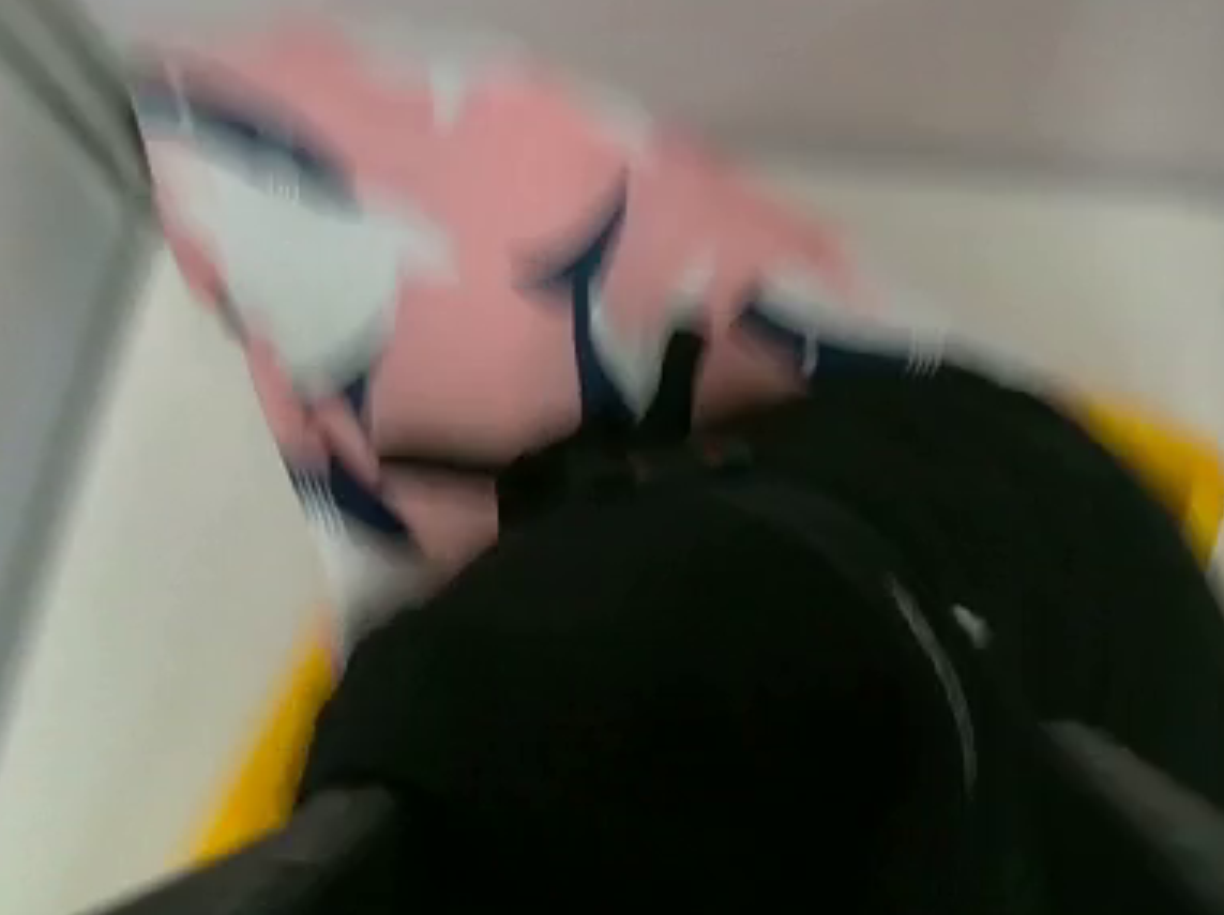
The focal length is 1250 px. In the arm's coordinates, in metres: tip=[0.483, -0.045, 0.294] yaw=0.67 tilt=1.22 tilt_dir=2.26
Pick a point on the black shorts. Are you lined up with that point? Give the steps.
Black shorts: pixel (788, 727)
Where the gripper would land if lowered vertically: (741, 749)
Gap right in the picture ≈ 0.005 m
Gap up in the picture ≈ 0.003 m
Picture right, in the arm's axes = (cos(yaw), sin(yaw)) = (cos(0.67), sin(0.67)) = (0.784, 0.621)
Picture up, in the arm's axes = (-sin(yaw), cos(yaw)) = (-0.621, 0.784)
Move = gap right * picture right + gap up * picture up = 0.005 * (0.784, 0.621) + 0.003 * (-0.621, 0.784) = (0.002, 0.005) m
Target = tip + move = (0.483, -0.045) + (0.002, 0.005) = (0.485, -0.040) m
Distance to move = sqrt(0.002^2 + 0.005^2) = 0.005 m
Lined up (within 0.02 m)? 0.005 < 0.02, so yes
